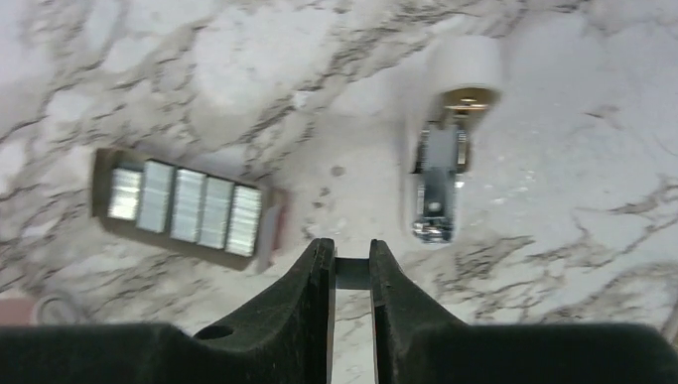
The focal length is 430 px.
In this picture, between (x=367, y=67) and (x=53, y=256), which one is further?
(x=53, y=256)

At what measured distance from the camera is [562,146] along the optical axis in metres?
0.192

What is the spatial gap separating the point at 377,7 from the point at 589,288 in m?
0.173

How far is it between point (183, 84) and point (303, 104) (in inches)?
2.13

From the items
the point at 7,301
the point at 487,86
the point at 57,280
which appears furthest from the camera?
the point at 57,280

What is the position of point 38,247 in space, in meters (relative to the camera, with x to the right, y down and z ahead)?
(-0.152, 0.028, 0.227)

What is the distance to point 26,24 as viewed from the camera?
19.4 centimetres

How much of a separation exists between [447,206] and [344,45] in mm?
83

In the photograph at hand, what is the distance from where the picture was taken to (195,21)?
188 millimetres

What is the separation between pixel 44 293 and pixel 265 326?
214mm

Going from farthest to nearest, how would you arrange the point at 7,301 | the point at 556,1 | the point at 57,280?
the point at 57,280, the point at 7,301, the point at 556,1

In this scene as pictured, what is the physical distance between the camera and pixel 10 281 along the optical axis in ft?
0.768

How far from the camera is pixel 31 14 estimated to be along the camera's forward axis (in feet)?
0.631

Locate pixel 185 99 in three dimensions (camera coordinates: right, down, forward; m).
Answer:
(-0.069, -0.042, 0.199)

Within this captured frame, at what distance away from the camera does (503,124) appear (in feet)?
0.628

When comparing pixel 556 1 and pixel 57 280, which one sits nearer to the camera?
pixel 556 1

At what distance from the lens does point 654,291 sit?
21.0 centimetres

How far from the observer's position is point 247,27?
0.187 m

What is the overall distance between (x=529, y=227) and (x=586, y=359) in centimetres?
19.0

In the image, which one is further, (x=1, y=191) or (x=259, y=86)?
(x=1, y=191)

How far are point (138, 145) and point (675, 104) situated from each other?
247 mm

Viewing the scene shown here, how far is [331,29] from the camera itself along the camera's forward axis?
0.185m

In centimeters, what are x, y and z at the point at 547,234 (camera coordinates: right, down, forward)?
(10.3, 2.1, 20.6)
